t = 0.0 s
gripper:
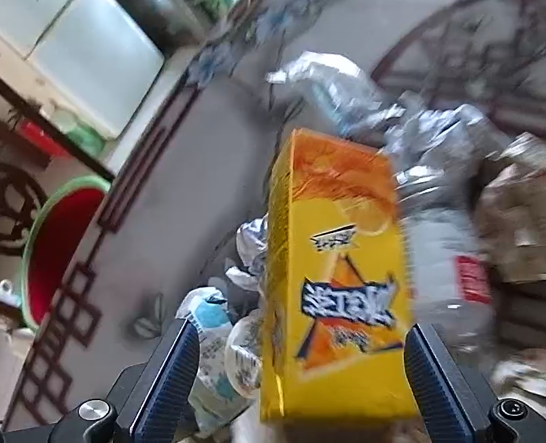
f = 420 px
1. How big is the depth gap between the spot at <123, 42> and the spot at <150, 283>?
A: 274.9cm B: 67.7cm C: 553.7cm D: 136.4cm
D
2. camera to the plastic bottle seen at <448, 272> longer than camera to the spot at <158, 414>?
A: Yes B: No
A
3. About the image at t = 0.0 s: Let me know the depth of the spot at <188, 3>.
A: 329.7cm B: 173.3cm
B
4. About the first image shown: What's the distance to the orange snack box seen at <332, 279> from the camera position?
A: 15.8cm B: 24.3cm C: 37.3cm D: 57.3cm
A
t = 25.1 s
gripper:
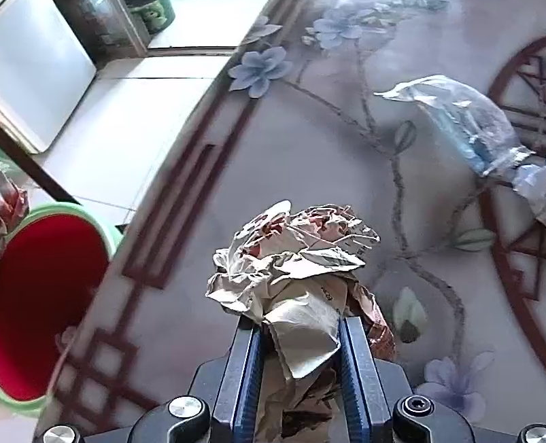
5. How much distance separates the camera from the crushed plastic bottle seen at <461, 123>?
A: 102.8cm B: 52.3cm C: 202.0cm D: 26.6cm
D
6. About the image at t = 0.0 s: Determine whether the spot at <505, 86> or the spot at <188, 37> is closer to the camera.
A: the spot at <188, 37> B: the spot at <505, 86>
B
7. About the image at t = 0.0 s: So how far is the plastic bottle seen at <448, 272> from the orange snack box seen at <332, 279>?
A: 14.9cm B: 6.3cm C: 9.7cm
B
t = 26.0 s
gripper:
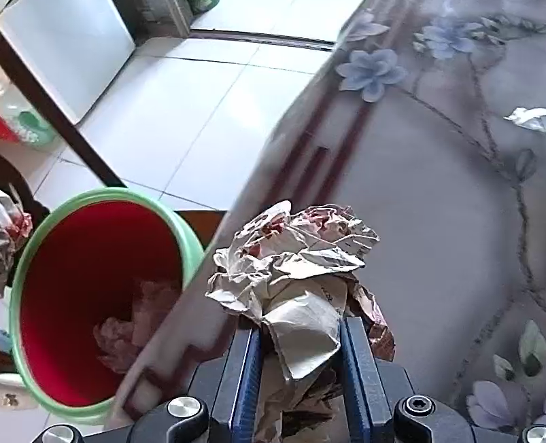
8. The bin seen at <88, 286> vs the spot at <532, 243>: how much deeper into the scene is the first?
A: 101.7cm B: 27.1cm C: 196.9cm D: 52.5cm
B
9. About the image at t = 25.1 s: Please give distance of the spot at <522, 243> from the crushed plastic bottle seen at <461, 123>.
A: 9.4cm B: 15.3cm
A
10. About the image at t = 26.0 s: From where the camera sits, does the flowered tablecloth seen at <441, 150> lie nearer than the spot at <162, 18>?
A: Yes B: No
A
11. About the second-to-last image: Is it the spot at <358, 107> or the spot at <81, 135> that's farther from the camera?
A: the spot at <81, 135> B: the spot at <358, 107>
A
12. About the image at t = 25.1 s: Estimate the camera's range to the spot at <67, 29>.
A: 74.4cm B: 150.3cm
B
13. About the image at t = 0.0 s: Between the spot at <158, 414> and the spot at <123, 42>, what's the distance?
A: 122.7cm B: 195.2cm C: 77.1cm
B
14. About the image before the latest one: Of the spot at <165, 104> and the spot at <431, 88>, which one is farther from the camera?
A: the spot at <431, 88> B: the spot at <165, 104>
B
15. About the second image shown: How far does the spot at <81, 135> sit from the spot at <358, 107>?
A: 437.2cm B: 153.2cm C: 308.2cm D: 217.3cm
B
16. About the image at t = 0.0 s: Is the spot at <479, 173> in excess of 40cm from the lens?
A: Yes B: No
B
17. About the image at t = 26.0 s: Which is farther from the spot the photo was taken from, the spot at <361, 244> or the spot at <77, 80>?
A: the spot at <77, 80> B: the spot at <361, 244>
A
